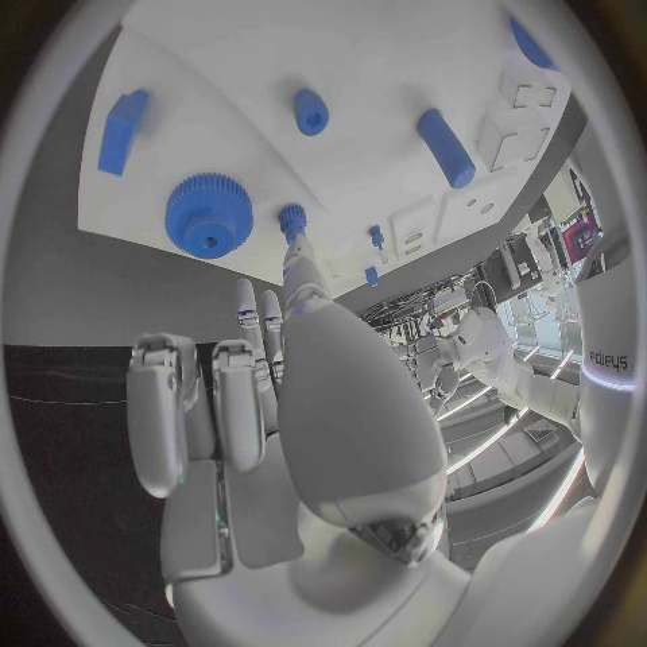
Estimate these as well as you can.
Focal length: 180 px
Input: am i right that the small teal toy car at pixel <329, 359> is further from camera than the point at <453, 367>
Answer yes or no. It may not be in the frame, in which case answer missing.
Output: missing
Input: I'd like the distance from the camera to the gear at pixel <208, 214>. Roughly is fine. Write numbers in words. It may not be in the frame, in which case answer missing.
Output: nine centimetres
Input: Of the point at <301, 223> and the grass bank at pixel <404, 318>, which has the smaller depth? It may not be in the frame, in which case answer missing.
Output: missing
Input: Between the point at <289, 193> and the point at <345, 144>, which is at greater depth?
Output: the point at <289, 193>
